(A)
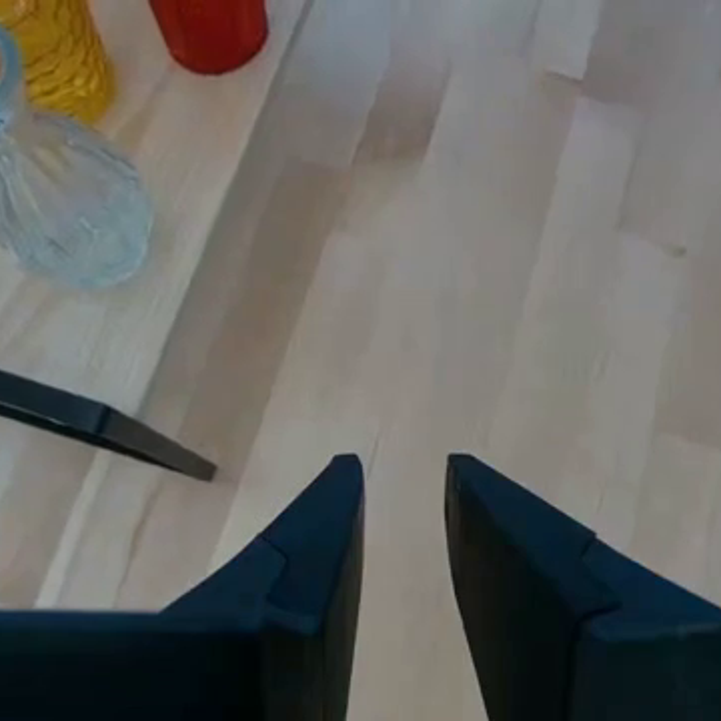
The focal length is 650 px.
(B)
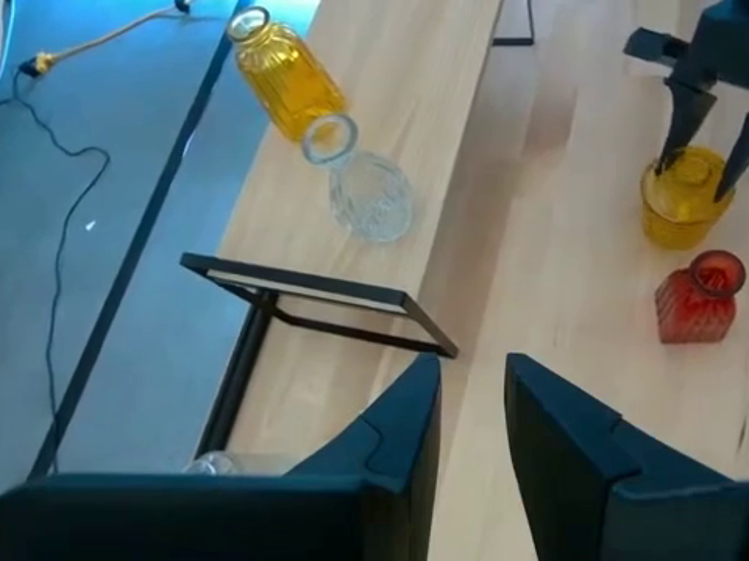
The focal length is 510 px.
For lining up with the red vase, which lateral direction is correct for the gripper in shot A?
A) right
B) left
B
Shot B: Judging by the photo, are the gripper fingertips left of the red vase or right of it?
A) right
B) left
B
